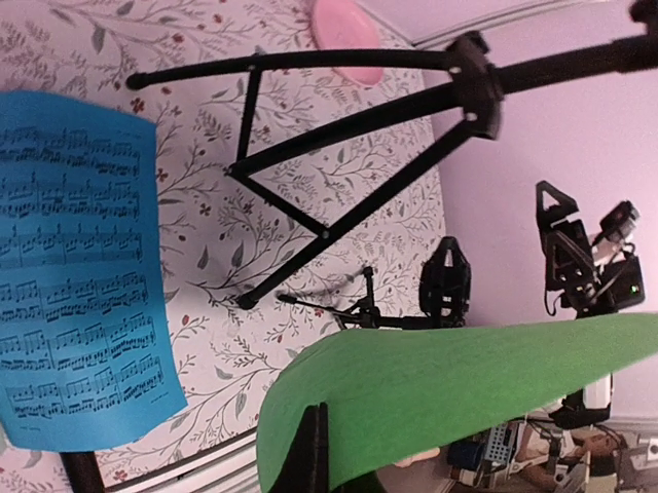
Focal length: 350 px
depth to the point at x=362, y=187 (centimeters) = 58.1
more distant: the point at x=363, y=244 or the point at x=153, y=193 = point at x=363, y=244
depth reading for the point at x=351, y=233 (centimeters) = 55.1
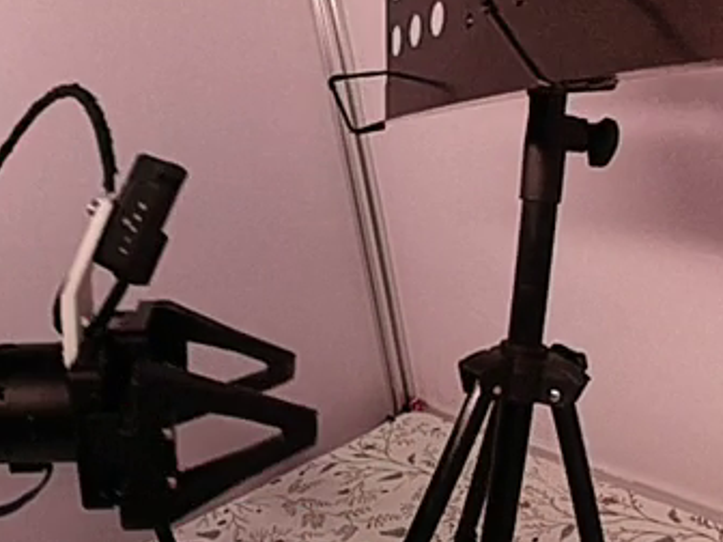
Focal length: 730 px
depth to the point at x=140, y=355 (centimeters) = 29.4
more distant: the point at x=373, y=390 or the point at x=603, y=510 = point at x=373, y=390
depth reading for the point at x=259, y=82 (centimeters) = 92.5
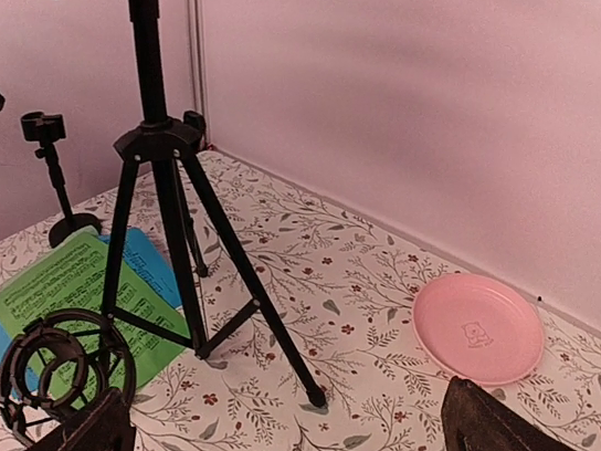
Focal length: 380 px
depth to the point at x=471, y=90 (centimeters) = 49.6
more distant: the point at x=19, y=318 or the point at x=255, y=168 = point at x=255, y=168
depth reading for the point at x=343, y=329 (centimeters) = 48.9
